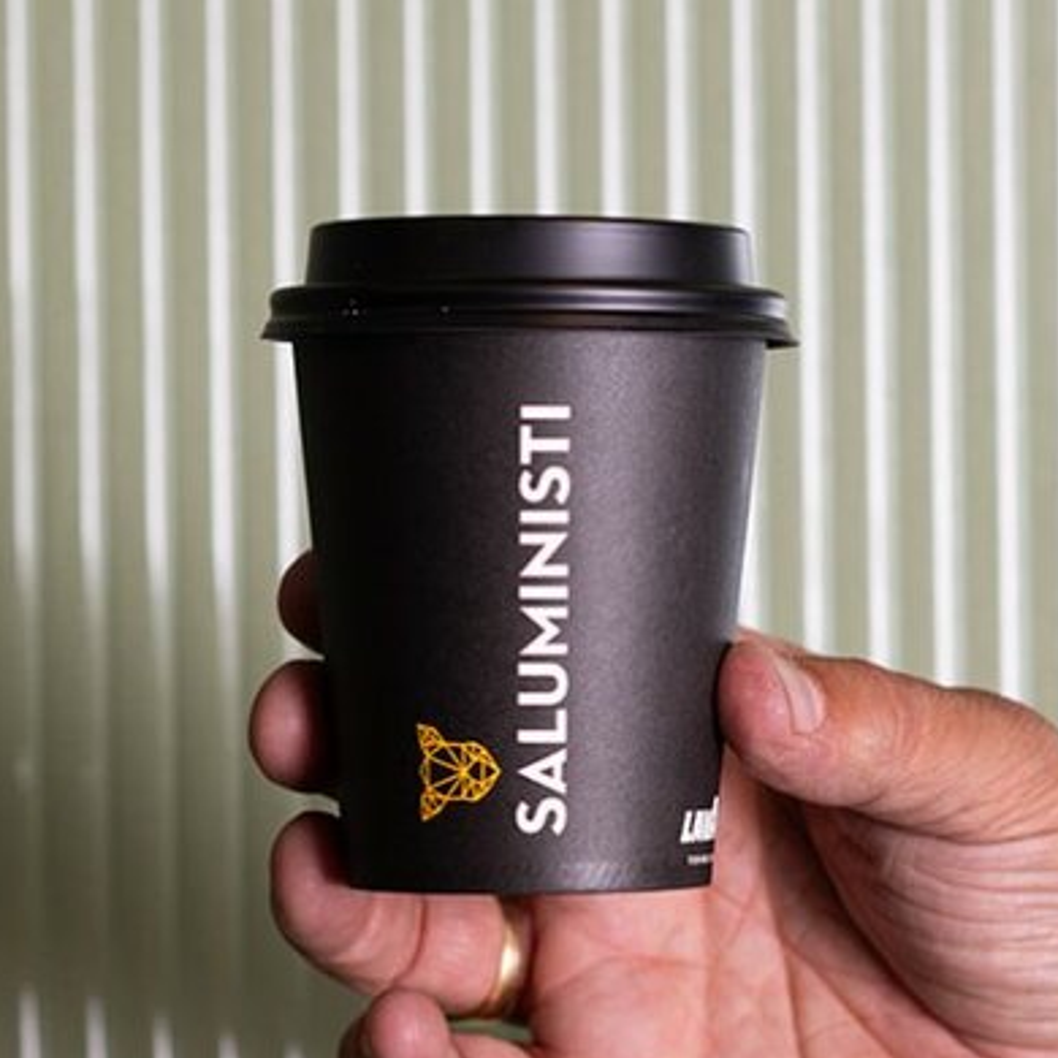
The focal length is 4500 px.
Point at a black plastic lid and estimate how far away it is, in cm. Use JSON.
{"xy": [524, 275], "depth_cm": 64.6}
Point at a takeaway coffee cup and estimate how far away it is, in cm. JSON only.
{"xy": [527, 535], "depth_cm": 65.6}
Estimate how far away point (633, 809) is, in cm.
66.5
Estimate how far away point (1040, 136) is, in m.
0.871
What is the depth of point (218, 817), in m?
0.883
